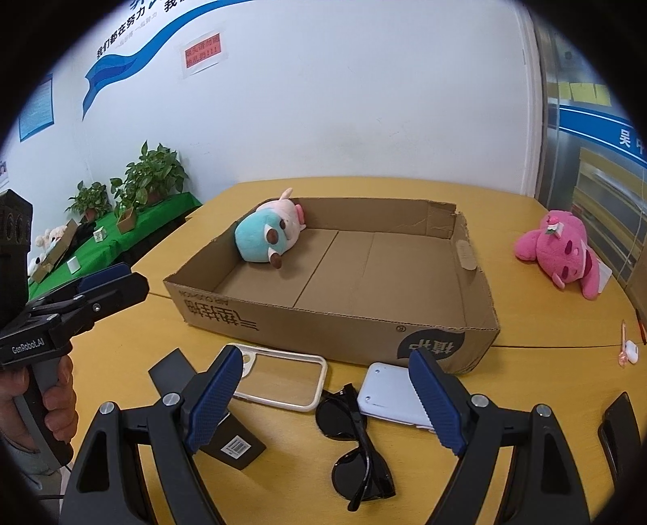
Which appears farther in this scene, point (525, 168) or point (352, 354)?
point (525, 168)

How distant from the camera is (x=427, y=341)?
0.225 m

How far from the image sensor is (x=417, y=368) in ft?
0.314

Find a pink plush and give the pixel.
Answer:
(562,250)

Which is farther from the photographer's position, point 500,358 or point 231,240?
point 231,240

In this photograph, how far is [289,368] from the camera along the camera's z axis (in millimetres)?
286

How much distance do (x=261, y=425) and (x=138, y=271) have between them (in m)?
0.549

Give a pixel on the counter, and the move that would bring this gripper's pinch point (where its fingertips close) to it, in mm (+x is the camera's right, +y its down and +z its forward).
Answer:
(121,355), offset (-356, 95, 180)

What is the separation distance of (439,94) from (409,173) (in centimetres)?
34.9

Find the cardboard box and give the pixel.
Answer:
[332, 318]

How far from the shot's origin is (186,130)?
936 mm

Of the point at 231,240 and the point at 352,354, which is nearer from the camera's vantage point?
the point at 352,354

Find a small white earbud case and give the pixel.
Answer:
(631, 349)

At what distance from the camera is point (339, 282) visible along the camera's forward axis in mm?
406

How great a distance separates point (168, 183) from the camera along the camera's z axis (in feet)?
3.194

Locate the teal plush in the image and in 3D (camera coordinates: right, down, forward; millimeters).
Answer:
[263, 238], at (-103, -69, 404)

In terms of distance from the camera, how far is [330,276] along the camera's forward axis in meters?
0.419

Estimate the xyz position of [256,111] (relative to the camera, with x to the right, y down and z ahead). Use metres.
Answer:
(-0.286, -0.706, 0.838)

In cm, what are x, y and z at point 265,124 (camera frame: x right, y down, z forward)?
(-24.8, -64.9, 87.1)

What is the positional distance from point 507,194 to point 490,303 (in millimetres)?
824

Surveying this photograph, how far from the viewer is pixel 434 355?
0.233 meters

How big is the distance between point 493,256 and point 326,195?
0.531 m
